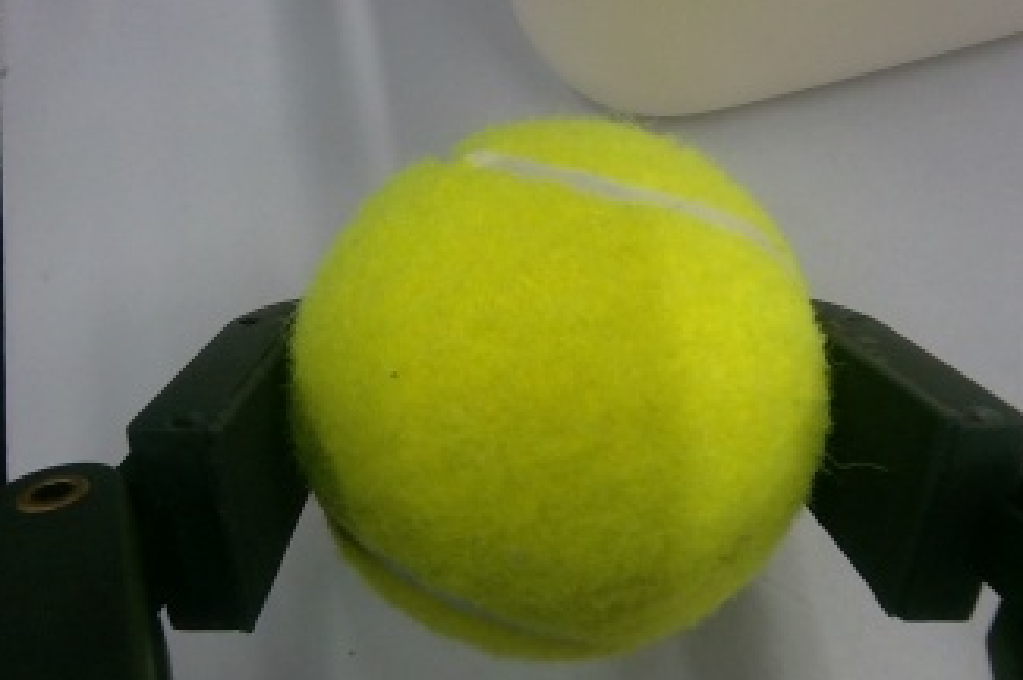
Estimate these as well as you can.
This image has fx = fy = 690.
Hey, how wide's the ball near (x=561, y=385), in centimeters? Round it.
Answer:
around 6 cm
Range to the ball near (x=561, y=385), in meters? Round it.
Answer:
around 0.07 m
